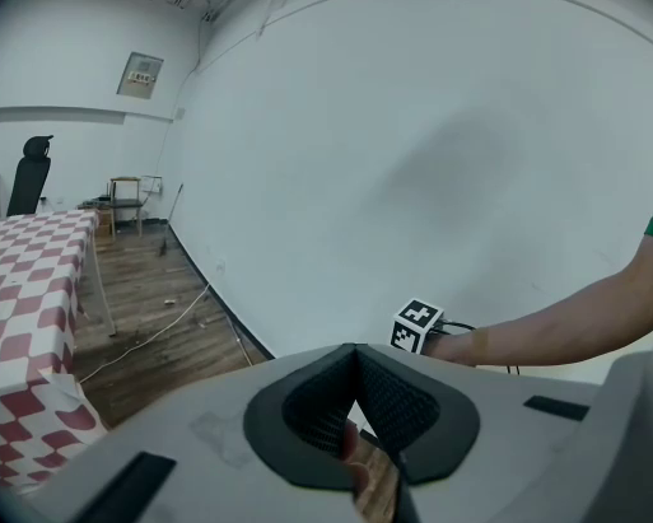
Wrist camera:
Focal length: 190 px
**How far off is point (271, 82) from point (429, 335)? Give it in inches. No need to be exact.**
A string stretched from point (429, 335) to point (271, 82) would measure 53 inches.

**Compute the depth of point (195, 325) in camera coordinates. Give it in inches. No need to be exact.**
Point (195, 325) has a depth from the camera of 48 inches.

**Which of the two, point (429, 335) or point (507, 271), is further from the camera?**
Seen from the camera, of point (429, 335) and point (507, 271) the further one is point (507, 271).

**How far is point (283, 158) located from point (195, 325)? Give it in inches. No need to be exact.**
Going straight from point (283, 158) to point (195, 325) covers 48 inches.

**From the camera, how far is point (341, 247)? Give it in inches. No need to be exact.**
The estimated depth of point (341, 247) from the camera is 27 inches.

**Between point (517, 272) and point (283, 158), which is at greater depth?**
Out of point (517, 272) and point (283, 158), the one further from the camera is point (283, 158).

**Estimate how far from the lens point (271, 82) is. Give it in inches. No need to be exact.**
Relative to the camera, point (271, 82) sits at a depth of 32 inches.

**Checking: how far is point (341, 247) from point (507, 271)? Give it in inches. No need to be exact.**
The distance separating point (341, 247) and point (507, 271) is roughly 21 inches.

